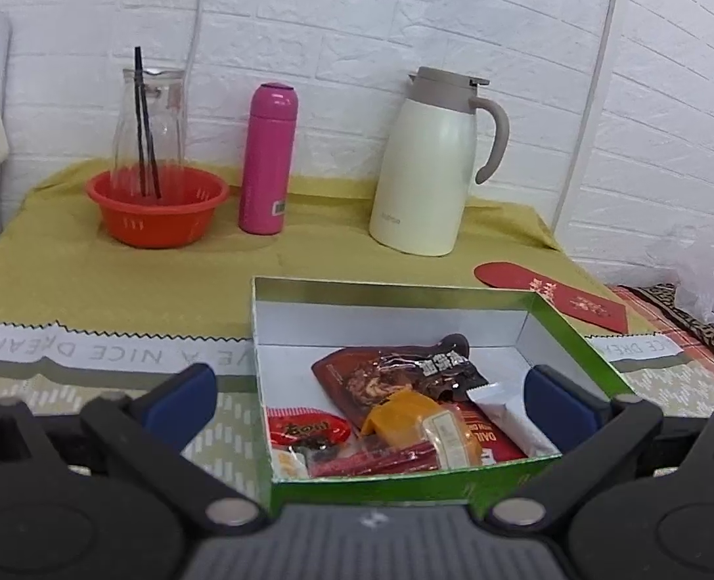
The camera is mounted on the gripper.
**please estimate depth for pixel (590, 418)**
approximately 10.3 cm

**What's the range from the camera to pixel (713, 227)?**
approximately 100.3 cm

**Find the distance between pixel (182, 197) and the camera.**
approximately 58.6 cm

**Based on this photo, what's the distance between pixel (182, 197) and pixel (543, 222)?**
approximately 61.9 cm

**Tell me which of pixel (157, 477) and pixel (196, 133) is more distant from the lens.**
pixel (196, 133)

**How far off is pixel (48, 222) from pixel (196, 133)?**
approximately 24.8 cm

